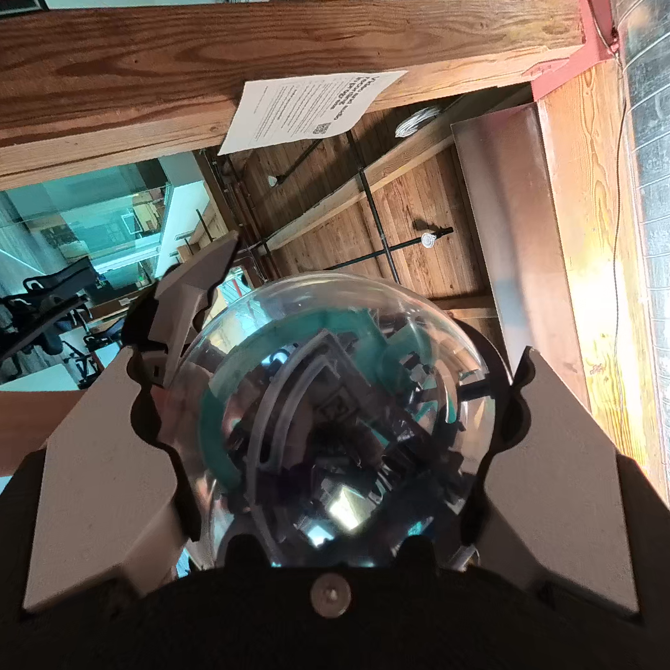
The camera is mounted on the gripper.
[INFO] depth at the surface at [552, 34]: 1.24 m
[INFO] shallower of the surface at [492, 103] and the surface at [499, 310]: the surface at [499, 310]
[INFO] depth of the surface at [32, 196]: 4.49 m
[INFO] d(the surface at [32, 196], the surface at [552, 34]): 5.76 m
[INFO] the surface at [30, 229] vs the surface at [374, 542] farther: the surface at [30, 229]
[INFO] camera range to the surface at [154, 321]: 0.19 m
